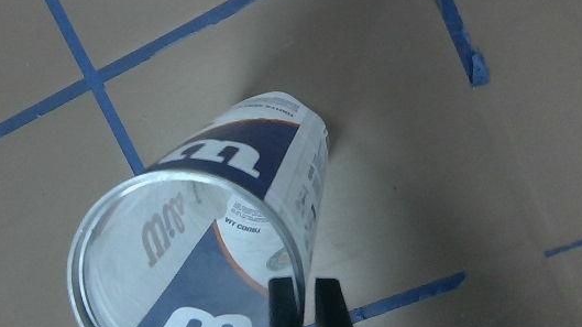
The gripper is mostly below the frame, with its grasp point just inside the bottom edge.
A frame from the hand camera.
Measure the sideways offset of the tennis ball bucket at [176, 253] from the jaws. [mm]
51 millimetres left

What's the distance from my viewpoint to the tennis ball bucket at [176, 253] (mm)?
225 millimetres

